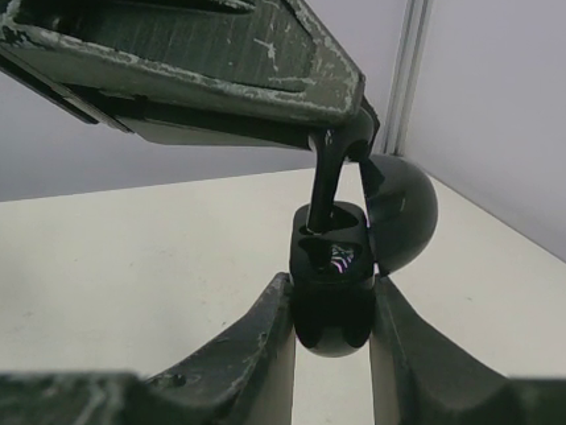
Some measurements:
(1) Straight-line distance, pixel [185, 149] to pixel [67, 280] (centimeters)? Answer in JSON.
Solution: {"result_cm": 32.1}
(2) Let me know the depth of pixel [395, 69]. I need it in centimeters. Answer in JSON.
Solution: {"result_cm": 86.5}
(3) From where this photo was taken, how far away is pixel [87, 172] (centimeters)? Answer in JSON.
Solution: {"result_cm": 73.5}
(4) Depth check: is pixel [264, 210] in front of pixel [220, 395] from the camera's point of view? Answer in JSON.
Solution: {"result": false}
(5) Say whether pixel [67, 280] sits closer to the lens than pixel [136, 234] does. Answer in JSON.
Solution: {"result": true}
